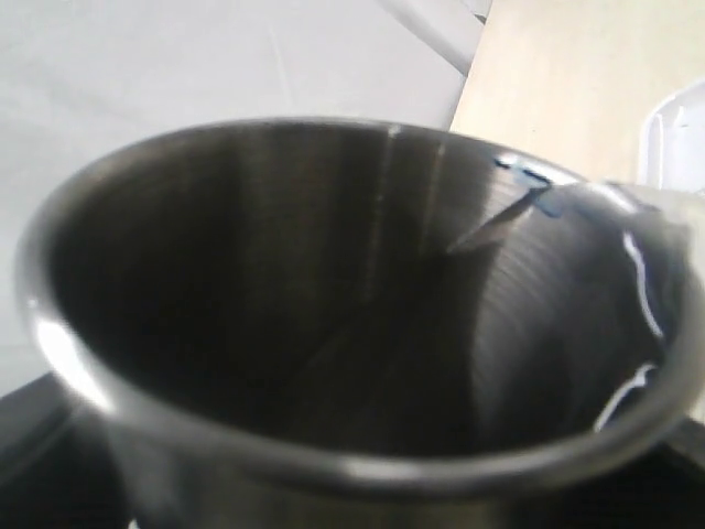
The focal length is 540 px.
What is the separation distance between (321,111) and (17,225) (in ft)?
1.188

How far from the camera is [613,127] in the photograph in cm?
44.2

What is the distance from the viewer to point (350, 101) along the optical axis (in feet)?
2.325

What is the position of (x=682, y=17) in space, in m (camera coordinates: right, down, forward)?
(0.273, -0.183, 0.450)

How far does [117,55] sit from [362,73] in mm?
316

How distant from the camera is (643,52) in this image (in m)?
0.467

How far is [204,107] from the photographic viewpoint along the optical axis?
0.584 metres

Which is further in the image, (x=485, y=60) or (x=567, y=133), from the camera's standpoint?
(x=485, y=60)

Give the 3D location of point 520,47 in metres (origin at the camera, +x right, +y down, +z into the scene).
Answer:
(0.215, -0.242, 0.690)

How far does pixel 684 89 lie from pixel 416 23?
0.506 metres

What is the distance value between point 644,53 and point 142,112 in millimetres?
463

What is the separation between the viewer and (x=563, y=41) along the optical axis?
0.604 metres

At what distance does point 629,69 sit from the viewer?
470 millimetres

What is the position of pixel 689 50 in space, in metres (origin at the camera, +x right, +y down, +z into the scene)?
(0.260, -0.146, 0.420)

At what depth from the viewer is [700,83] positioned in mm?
378

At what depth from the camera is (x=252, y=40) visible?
646mm

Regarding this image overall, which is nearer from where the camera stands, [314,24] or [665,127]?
[665,127]

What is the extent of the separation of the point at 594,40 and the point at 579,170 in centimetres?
18.3

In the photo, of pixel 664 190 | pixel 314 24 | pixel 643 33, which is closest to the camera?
pixel 664 190

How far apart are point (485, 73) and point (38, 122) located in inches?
21.23

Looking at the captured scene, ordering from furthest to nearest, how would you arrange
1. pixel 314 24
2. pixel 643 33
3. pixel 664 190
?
1. pixel 314 24
2. pixel 643 33
3. pixel 664 190

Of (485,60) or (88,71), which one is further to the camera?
(485,60)

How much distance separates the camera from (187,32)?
0.597 meters
